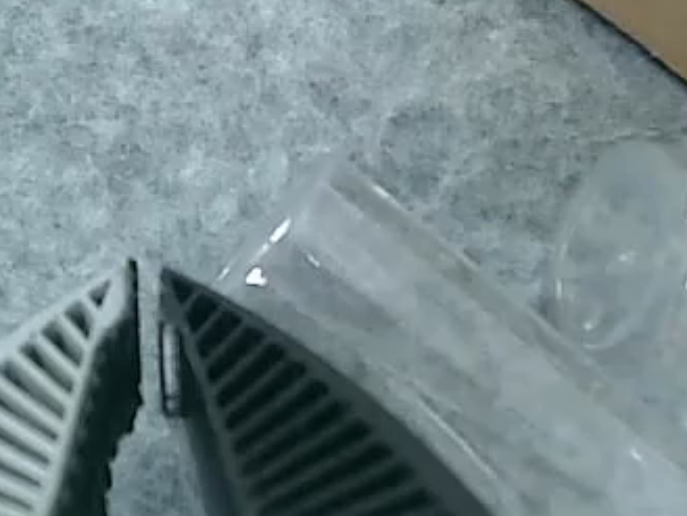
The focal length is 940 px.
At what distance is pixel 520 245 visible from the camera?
0.161 m

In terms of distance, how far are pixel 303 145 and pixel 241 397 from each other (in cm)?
6.0

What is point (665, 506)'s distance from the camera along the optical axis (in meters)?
0.157

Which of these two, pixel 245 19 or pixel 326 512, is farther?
pixel 245 19

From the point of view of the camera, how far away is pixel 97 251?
143mm

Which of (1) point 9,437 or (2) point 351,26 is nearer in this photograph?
(1) point 9,437

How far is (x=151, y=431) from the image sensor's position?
5.54 inches

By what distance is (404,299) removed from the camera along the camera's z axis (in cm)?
15.3

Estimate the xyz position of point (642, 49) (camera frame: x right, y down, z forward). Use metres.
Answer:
(0.054, -0.038, 0.174)

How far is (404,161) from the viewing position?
6.24 inches

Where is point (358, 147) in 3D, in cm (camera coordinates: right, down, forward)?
(0.2, -1.8, 15.7)

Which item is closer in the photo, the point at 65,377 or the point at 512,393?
the point at 65,377

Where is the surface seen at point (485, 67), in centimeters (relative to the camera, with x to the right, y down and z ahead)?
(2.5, -3.3, 16.6)

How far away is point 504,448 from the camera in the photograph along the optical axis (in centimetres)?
15.3

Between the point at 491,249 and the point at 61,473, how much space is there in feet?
0.288

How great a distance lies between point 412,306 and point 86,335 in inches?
2.24

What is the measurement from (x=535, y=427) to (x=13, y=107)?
0.318 ft

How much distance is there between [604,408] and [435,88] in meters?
0.059

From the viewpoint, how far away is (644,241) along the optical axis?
6.48 inches

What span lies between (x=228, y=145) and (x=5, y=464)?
7.2 cm

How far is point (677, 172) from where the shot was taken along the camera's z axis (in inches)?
6.63
